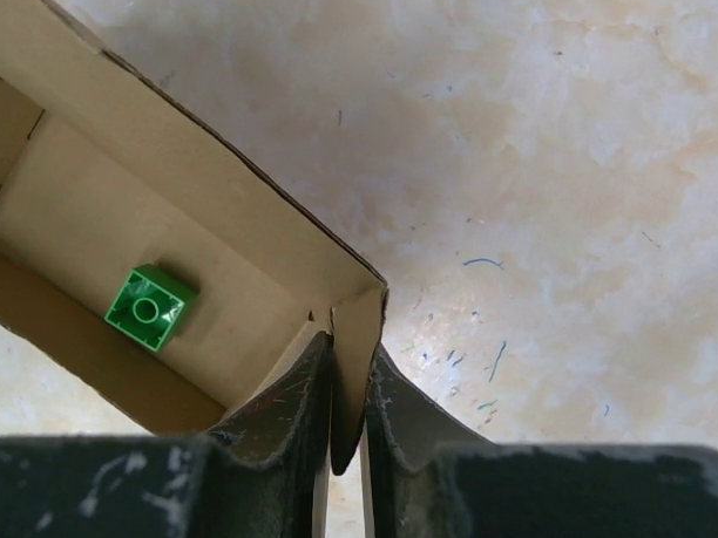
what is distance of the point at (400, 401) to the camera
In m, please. 0.09 metres.
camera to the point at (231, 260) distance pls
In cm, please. 27 centimetres.
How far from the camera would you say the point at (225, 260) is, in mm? 272 millimetres.
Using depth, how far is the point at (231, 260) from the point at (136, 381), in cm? 8 centimetres.
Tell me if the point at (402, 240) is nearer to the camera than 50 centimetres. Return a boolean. True
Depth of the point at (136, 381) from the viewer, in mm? 262 millimetres.
